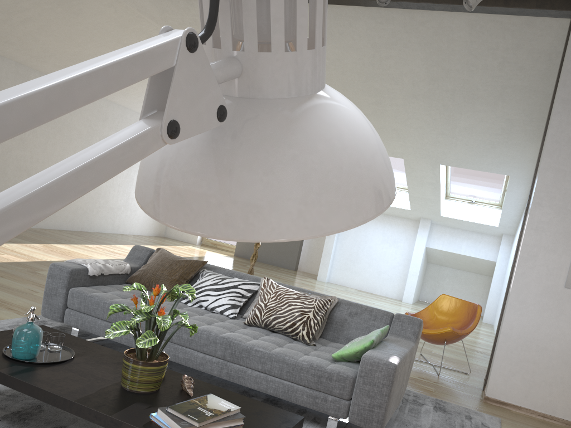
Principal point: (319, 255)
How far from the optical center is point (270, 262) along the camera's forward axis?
11598 millimetres

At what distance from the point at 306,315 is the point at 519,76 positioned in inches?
158

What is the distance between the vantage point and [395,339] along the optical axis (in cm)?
334

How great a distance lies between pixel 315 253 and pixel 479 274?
366 centimetres

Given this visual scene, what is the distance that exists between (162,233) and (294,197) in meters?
13.2

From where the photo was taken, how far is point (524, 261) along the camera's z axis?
13.6ft

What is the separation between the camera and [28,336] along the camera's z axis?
2.20 meters

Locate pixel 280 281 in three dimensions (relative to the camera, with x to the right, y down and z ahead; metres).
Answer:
(-0.73, 0.48, 9.12)

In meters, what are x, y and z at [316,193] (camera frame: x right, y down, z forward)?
(0.00, -0.03, 0.25)

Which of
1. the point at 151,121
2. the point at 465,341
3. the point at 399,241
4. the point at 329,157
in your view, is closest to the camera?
the point at 151,121

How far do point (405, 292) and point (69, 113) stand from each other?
7.33 m

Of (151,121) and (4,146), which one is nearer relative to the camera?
(151,121)

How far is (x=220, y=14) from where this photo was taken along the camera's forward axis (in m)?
0.24

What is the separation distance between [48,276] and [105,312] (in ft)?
1.81

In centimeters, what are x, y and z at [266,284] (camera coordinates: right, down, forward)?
(-38, 21, 354)

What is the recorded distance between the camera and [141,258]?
4.16 meters

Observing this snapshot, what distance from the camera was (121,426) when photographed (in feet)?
6.06

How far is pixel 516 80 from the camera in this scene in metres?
5.61

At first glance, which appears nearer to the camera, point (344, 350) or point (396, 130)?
point (344, 350)

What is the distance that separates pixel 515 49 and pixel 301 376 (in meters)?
4.30

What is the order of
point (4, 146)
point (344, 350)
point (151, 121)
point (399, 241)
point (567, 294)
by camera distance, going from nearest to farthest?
point (151, 121) → point (344, 350) → point (567, 294) → point (4, 146) → point (399, 241)

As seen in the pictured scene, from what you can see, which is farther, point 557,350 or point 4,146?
point 4,146

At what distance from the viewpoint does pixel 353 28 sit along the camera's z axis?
5666 millimetres
